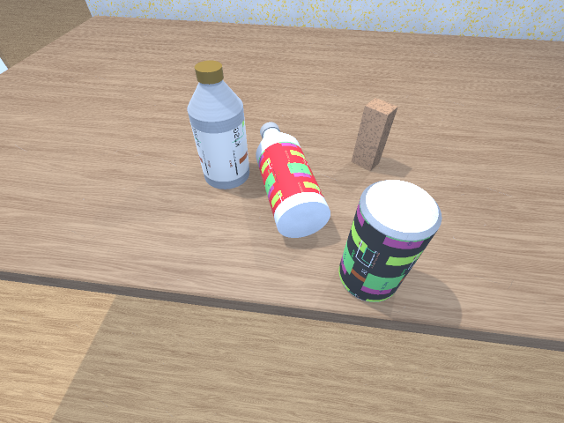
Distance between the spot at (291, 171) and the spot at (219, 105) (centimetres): 11 centimetres
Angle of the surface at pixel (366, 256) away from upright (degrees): 0 deg
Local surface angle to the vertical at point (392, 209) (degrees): 90 deg
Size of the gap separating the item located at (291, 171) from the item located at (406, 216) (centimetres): 4 centimetres
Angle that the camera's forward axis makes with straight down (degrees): 40 deg
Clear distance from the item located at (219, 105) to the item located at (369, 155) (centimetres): 16 centimetres
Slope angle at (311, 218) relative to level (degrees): 90 deg
